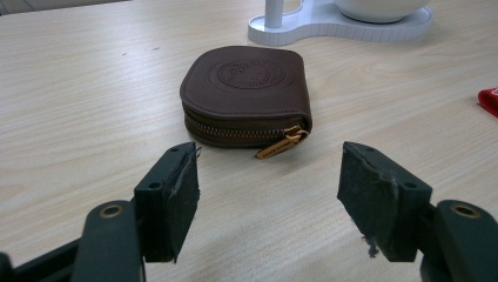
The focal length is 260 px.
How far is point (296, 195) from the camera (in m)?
0.141
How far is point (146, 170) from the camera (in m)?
0.153
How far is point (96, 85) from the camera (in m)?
0.224
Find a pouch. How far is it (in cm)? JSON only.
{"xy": [247, 95], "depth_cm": 16.3}
